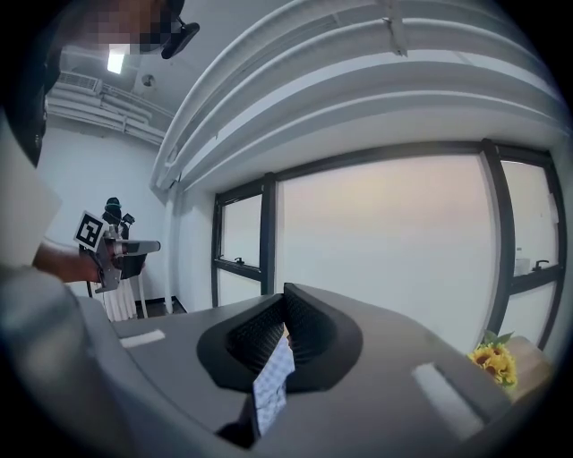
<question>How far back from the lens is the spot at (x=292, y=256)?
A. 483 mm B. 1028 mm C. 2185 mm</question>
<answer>B.</answer>
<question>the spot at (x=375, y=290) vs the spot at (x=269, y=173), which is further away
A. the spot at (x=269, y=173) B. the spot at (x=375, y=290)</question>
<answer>A.</answer>
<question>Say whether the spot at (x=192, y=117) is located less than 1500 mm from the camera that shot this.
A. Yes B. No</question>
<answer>A.</answer>
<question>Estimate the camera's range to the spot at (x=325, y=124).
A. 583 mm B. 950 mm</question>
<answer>A.</answer>
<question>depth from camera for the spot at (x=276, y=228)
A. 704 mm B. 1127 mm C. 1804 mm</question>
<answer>B.</answer>
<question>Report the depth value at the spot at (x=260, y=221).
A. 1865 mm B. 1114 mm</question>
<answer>B.</answer>
